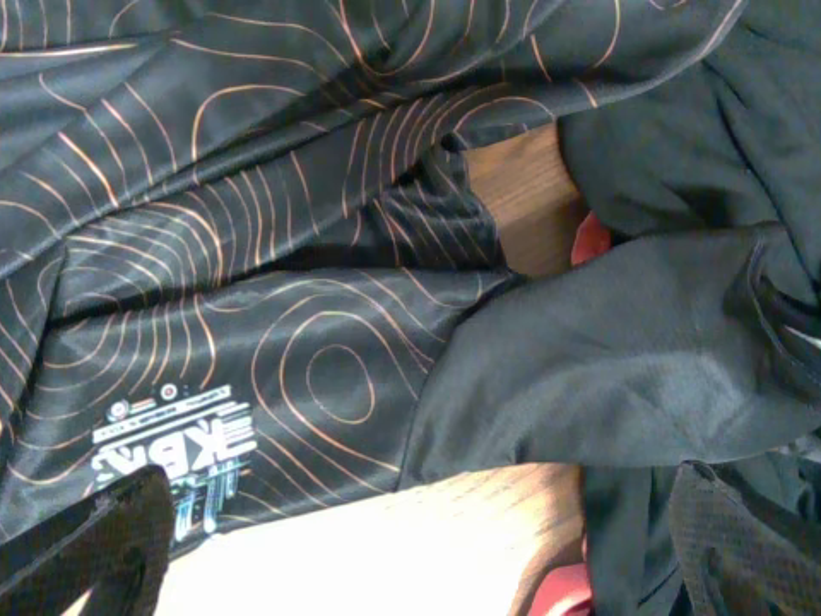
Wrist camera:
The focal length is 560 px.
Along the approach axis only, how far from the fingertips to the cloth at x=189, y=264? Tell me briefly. Still 6.8 inches.
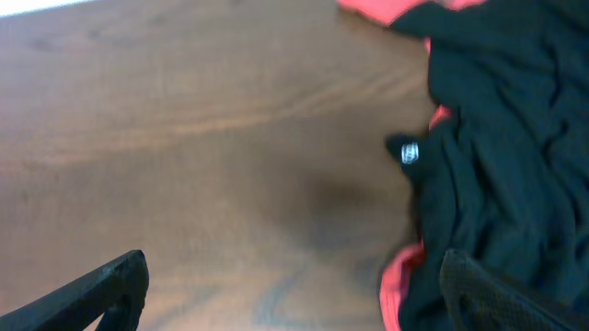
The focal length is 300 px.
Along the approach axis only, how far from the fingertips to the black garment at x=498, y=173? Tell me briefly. Still 6.8 inches.
